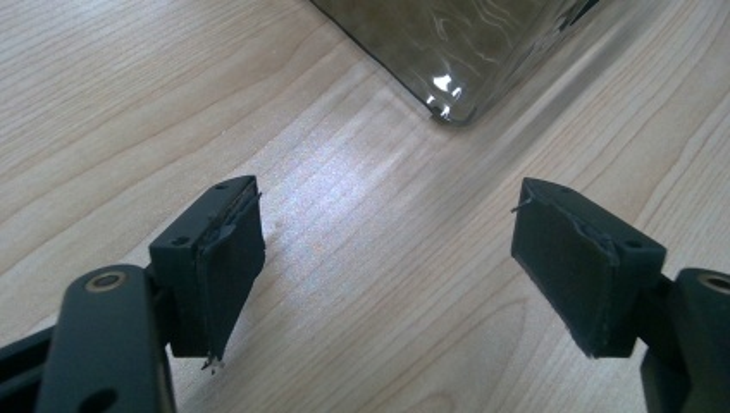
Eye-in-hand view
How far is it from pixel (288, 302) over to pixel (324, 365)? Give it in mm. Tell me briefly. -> As the crow flies, pixel (288, 302) to pixel (324, 365) is 22 mm.
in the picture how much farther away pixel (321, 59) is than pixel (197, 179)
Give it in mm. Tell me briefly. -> The additional distance from the camera to pixel (321, 59), beyond pixel (197, 179), is 22 mm.
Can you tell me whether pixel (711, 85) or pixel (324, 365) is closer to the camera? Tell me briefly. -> Of pixel (324, 365) and pixel (711, 85), the one nearer the lens is pixel (324, 365).
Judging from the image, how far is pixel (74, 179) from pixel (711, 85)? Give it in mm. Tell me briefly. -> The distance from pixel (74, 179) to pixel (711, 85) is 261 mm.
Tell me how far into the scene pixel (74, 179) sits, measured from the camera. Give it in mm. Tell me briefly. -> Pixel (74, 179) sits 120 mm from the camera.
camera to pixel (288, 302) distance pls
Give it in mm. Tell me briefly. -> The range from the camera to pixel (288, 302) is 116 mm.
